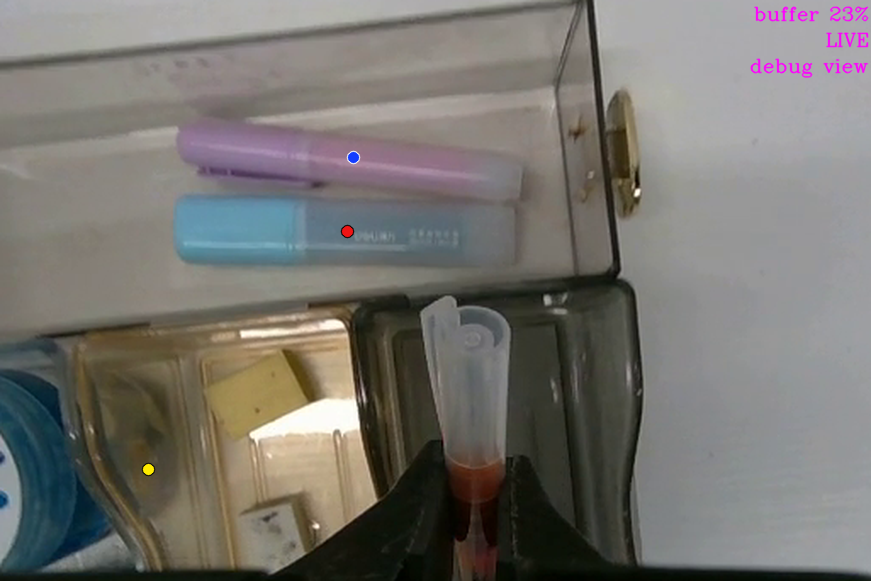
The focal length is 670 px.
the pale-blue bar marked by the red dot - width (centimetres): 2.3
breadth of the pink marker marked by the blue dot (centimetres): 1.7
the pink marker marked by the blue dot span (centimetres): 11.7
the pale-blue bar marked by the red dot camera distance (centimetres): 23.0
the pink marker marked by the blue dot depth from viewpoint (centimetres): 22.4
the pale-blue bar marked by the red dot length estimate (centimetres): 11.7
